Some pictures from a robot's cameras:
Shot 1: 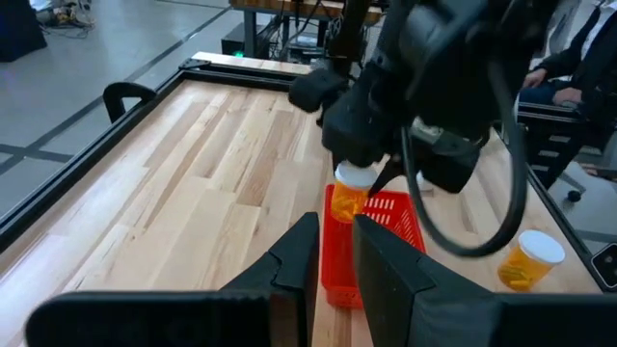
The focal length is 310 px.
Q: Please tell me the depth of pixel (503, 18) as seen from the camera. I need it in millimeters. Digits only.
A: 156
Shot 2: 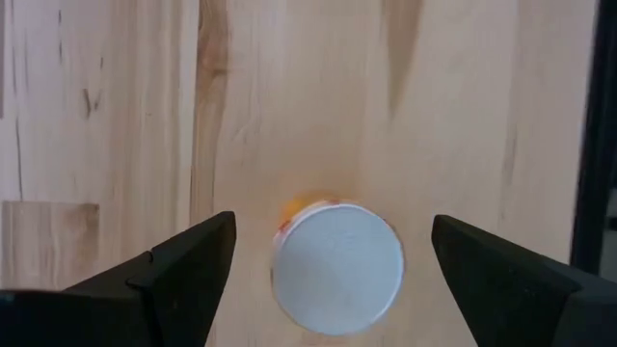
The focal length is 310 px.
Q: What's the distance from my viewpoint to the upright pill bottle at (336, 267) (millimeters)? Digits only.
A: 106
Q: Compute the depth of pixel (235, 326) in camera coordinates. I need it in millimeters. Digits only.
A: 170
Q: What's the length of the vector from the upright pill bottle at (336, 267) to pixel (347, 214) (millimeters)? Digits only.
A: 18
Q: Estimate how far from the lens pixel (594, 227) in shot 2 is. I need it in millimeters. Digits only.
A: 199
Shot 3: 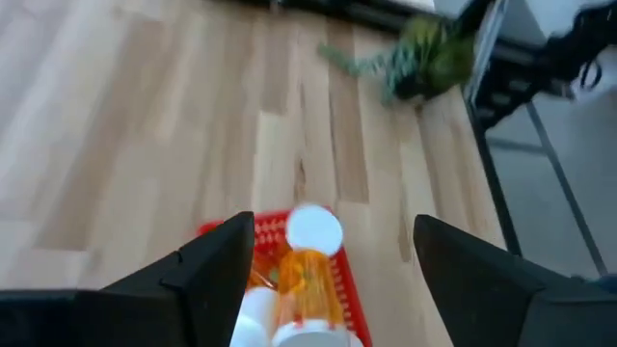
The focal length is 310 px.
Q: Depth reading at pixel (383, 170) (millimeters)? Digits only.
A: 374
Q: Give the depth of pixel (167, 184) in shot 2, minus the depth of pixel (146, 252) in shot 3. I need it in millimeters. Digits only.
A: -102
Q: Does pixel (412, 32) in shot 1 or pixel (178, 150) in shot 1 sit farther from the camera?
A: pixel (178, 150) in shot 1
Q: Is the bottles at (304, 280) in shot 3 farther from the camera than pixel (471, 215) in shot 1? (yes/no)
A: no
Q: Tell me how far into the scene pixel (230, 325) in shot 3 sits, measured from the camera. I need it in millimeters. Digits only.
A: 82
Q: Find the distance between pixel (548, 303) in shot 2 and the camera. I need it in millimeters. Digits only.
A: 63
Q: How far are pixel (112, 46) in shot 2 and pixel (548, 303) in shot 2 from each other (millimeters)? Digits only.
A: 195
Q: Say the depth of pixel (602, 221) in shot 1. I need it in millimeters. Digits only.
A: 1747
